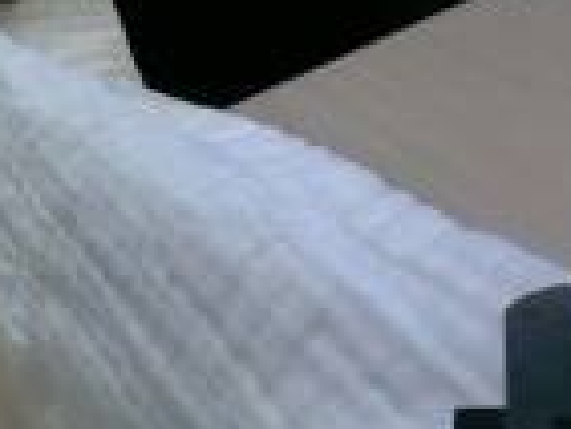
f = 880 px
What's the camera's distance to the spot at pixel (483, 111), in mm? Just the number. 516
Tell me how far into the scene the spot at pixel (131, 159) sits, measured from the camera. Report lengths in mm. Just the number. 203
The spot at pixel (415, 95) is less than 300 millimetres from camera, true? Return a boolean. False
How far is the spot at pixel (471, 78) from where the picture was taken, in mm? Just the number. 551
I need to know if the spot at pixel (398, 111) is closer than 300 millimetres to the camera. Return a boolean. False
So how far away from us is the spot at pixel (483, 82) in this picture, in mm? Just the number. 544
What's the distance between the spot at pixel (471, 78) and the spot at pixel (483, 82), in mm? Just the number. 10
